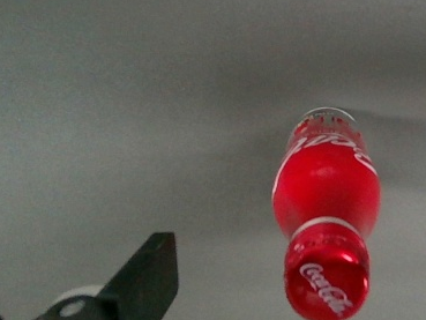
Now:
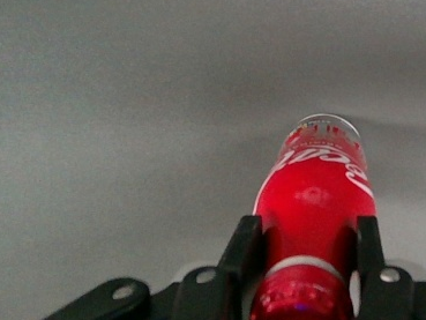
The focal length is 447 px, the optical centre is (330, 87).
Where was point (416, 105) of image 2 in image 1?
[410, 99]
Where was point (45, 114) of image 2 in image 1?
[72, 110]
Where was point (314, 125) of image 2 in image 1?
[320, 116]
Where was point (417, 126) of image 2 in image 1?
[412, 118]
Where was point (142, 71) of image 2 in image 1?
[161, 69]
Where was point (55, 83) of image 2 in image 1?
[82, 81]
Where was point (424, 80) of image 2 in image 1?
[417, 76]
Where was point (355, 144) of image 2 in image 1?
[357, 133]
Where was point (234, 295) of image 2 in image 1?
on the gripper
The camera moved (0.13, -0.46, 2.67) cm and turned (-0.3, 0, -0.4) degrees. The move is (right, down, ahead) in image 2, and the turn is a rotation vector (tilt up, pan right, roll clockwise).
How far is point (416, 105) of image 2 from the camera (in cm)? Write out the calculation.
Match in image 1: (410, 99)
Lens distortion: small
Corrected for the turn = (410, 99) rotated by (0.3, 0, 0.4) degrees = (410, 97)
Shift in y = 97 - 105 = -8 px, too small to triangulate
Depth by eye ≈ 28.1 cm
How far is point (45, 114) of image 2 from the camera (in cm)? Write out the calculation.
Match in image 1: (72, 110)
Lens distortion: small
Corrected for the turn = (72, 110) rotated by (0.3, 0, 0.4) degrees = (72, 106)
Shift in x = 72 - 45 = 27 px
Pixels from centre = 72 - 330 = -258 px
Depth = (focal length * move right - pixels from centre * move ahead) / shift = (447 * 0.13 - (-258) * 2.67) / 27 = (58.11 - (-688.86)) / 27 = 746.97 / 27 = 27.7 cm
